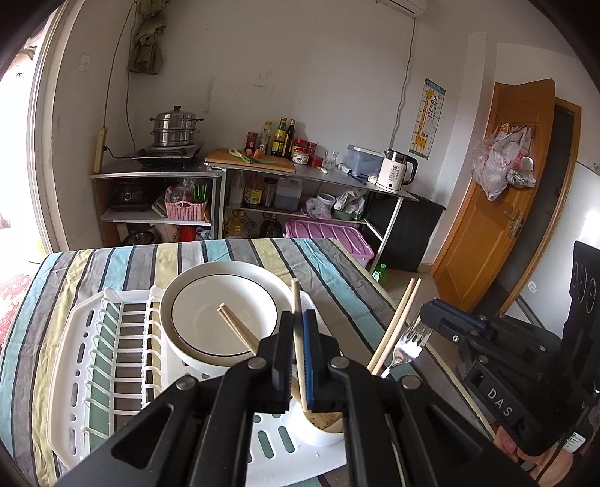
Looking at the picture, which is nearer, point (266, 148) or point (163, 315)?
point (163, 315)

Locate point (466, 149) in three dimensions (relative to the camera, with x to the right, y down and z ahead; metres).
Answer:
(1.389, -0.885, 1.344)

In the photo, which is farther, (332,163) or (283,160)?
(332,163)

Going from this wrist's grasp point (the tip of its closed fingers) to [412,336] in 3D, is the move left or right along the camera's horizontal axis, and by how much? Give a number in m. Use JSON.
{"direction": "right", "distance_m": 0.092}

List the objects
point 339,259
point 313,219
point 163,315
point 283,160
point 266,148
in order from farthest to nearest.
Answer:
point 313,219 > point 266,148 > point 283,160 > point 339,259 > point 163,315

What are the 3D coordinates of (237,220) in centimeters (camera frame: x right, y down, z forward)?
(-36.6, -22.9, 139.4)

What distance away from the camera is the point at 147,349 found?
22.6cm

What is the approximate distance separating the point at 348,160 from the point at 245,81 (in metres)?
0.860

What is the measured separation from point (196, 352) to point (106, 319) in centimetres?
18.1

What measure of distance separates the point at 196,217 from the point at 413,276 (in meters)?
1.804

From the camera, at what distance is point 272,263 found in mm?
449

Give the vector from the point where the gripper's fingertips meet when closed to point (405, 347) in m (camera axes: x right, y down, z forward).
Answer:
(0.089, 0.038, 0.032)

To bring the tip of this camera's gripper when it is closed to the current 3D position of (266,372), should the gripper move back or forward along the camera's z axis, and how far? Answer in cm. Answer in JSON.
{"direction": "back", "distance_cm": 5.3}

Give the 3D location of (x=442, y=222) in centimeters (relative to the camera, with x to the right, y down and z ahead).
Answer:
(128.2, -30.7, 172.2)

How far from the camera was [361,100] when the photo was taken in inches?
49.81

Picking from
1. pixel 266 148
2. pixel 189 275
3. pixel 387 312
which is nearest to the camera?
pixel 189 275

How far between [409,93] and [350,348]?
5.982 feet

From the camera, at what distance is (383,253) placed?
5.912 feet

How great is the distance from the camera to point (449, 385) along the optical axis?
0.268 meters

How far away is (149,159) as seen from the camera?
0.865 metres

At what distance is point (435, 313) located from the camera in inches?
5.64

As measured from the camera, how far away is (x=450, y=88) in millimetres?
1215

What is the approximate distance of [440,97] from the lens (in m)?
1.268

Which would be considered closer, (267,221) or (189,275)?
(189,275)

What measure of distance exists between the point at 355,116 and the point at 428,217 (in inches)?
39.25

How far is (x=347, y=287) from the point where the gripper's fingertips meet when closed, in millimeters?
322

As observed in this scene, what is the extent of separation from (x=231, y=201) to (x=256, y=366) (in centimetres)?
140.8
